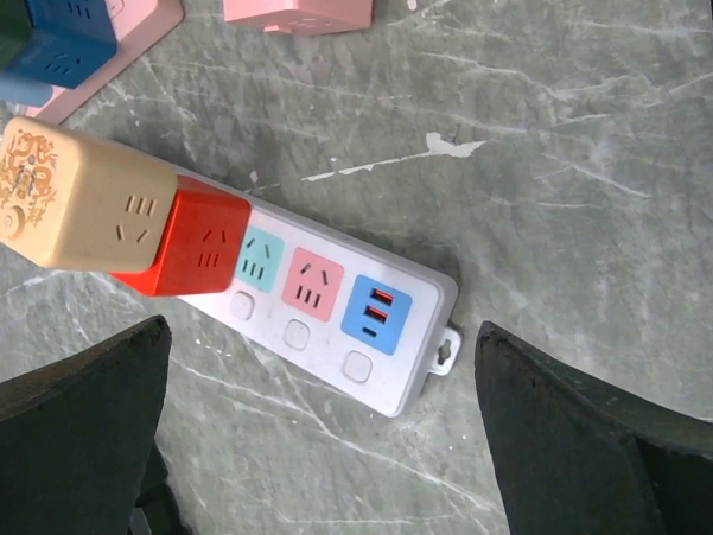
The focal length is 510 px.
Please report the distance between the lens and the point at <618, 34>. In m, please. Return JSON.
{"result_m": 0.242}
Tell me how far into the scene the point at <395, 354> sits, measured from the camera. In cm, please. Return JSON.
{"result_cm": 26.7}
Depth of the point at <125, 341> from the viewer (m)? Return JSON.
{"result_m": 0.117}
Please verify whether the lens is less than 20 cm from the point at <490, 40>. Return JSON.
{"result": false}
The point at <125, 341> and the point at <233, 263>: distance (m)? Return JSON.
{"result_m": 0.193}
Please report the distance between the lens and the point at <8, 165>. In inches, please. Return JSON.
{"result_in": 8.6}
